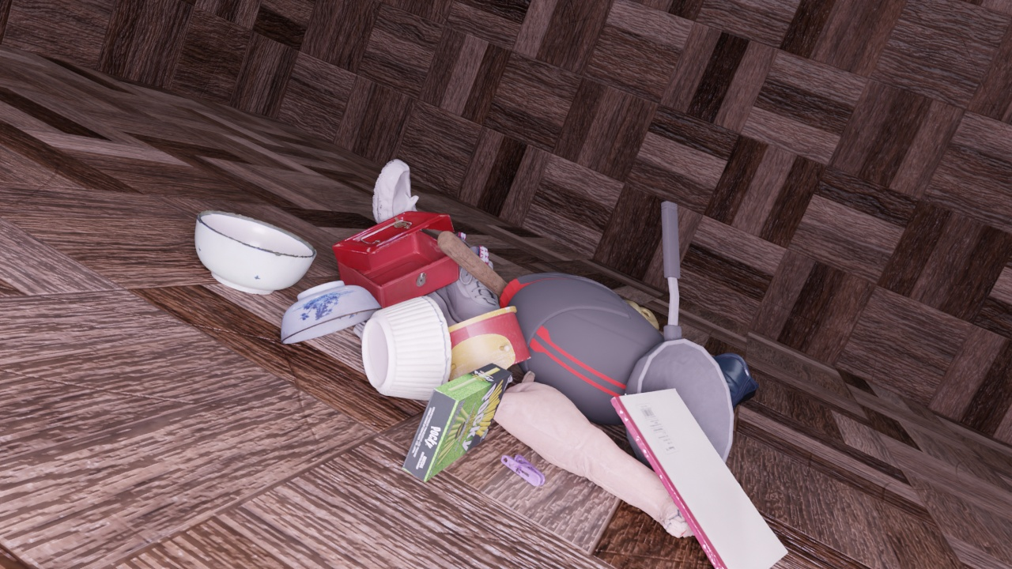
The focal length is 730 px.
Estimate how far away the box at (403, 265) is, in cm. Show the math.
Opposite edges: (337, 266), (453, 230)
Actual size: about 18.6 cm
Size in pixels = sqrt((453 - 337)^2 + (266 - 230)^2) = 121 px
Depth = focal length * actual size / size in pixels = 730 * 18.6 / 121 = 112.2 cm
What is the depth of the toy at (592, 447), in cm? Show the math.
Opposite edges: (503, 394), (692, 532)
Actual size: about 25.8 cm
Size in pixels = sqrt((692 - 503)^2 + (532 - 394)^2) = 234 px
Depth = focal length * actual size / size in pixels = 730 * 25.8 / 234 = 80.5 cm
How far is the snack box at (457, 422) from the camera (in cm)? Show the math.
Opposite edges: (479, 368), (426, 481)
Actual size: about 12.0 cm
Size in pixels = sqrt((479 - 426)^2 + (481 - 368)^2) = 125 px
Depth = focal length * actual size / size in pixels = 730 * 12.0 / 125 = 70.1 cm
